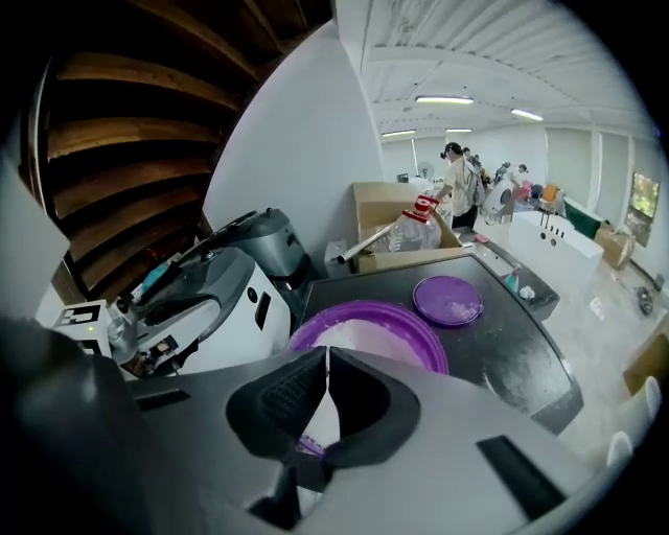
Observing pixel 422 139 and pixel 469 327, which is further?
pixel 422 139

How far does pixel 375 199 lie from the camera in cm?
103.0

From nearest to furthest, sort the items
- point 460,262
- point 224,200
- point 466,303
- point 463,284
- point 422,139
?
point 466,303 → point 463,284 → point 460,262 → point 224,200 → point 422,139

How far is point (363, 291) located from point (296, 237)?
843 mm

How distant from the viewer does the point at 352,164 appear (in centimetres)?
107.7

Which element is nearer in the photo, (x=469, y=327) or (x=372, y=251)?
(x=469, y=327)

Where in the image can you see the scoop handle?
(322, 428)

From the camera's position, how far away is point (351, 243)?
4.747 ft

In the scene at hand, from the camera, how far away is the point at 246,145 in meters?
0.96

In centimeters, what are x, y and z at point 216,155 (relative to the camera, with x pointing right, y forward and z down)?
(-91.9, 94.1, -94.2)

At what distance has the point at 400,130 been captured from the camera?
3.64 meters

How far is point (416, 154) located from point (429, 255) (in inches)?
236.76

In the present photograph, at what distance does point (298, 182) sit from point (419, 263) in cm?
111.2

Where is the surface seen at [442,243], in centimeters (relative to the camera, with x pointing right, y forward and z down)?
(57.4, 70.5, -14.0)

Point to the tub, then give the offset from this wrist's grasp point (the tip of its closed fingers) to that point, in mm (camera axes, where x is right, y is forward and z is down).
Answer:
(402,324), offset (87, 55, 6)

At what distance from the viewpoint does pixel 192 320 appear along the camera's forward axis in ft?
0.43

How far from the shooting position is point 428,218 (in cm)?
55.7

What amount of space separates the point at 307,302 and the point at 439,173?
22.383ft

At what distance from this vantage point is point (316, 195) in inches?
47.93
